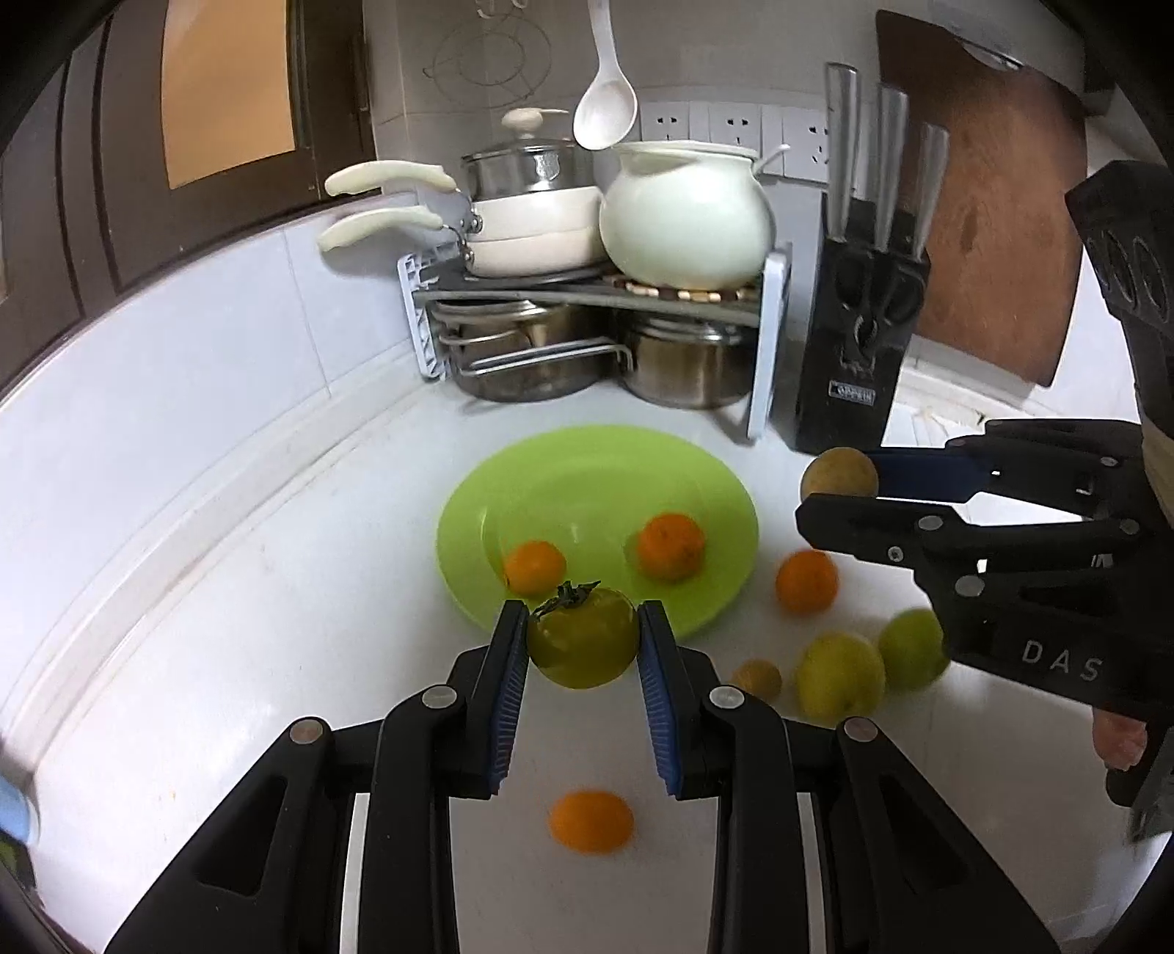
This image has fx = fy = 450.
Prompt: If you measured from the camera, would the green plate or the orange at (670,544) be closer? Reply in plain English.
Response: The orange is closest.

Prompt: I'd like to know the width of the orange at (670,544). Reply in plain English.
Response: roughly 41 millimetres

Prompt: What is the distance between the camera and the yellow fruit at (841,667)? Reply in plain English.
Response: I'd estimate 178 millimetres.

